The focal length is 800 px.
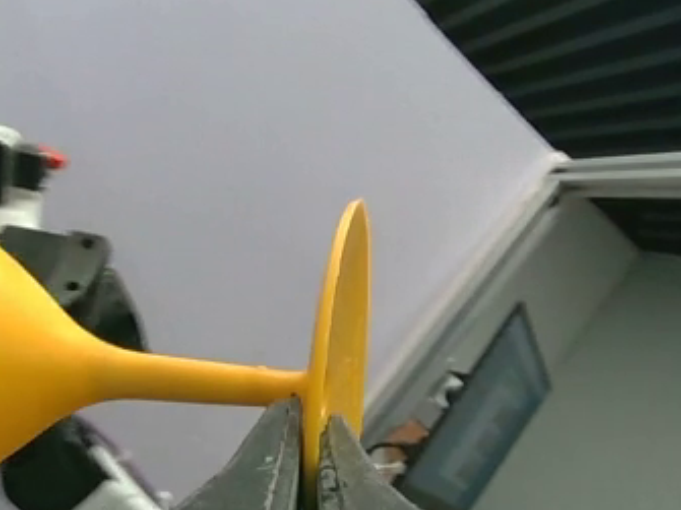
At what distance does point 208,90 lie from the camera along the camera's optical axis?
81.7 cm

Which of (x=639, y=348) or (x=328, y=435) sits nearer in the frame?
(x=328, y=435)

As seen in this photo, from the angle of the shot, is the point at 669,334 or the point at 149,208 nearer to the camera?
the point at 149,208

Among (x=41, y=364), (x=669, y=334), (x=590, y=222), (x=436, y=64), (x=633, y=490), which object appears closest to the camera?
(x=41, y=364)

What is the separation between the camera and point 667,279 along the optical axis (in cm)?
383.5

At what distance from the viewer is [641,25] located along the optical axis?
8.992 feet

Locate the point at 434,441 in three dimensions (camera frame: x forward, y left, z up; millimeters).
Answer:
(732, -87, -174)

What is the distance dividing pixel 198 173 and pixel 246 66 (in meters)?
0.120

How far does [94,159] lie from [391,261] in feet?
1.100

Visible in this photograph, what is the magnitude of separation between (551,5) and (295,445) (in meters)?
3.116

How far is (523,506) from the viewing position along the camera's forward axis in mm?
3588

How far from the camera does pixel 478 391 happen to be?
30.48 inches

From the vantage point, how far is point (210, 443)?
855mm

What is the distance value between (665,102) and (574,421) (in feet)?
4.887

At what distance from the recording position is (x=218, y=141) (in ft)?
2.707

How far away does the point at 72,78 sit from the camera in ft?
2.551

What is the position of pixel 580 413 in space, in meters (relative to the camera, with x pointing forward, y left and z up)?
(3.696, -1.117, -0.740)

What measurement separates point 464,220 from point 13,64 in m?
0.501

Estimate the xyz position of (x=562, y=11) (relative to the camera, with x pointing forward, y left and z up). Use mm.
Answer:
(2960, -794, 872)

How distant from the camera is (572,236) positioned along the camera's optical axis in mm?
3991

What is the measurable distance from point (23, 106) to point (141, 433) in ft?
1.151

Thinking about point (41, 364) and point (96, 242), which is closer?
point (41, 364)

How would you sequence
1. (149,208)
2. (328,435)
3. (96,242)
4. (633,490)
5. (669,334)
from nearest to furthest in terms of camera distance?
(328,435) → (96,242) → (149,208) → (633,490) → (669,334)
